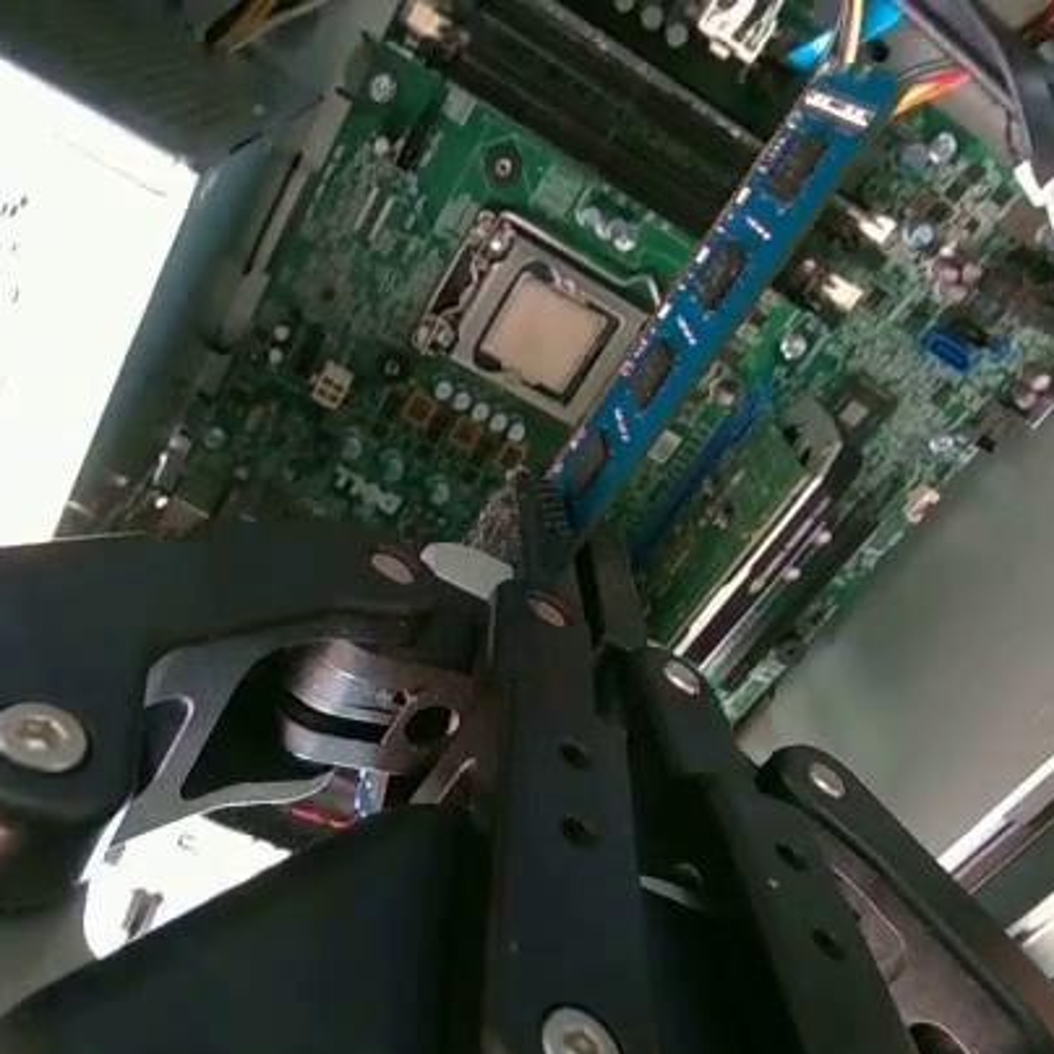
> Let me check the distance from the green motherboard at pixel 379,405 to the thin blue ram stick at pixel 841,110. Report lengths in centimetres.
23.6 cm
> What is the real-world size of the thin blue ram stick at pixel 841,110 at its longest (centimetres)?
7.6 cm
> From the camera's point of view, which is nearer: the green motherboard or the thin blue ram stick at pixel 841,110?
the thin blue ram stick
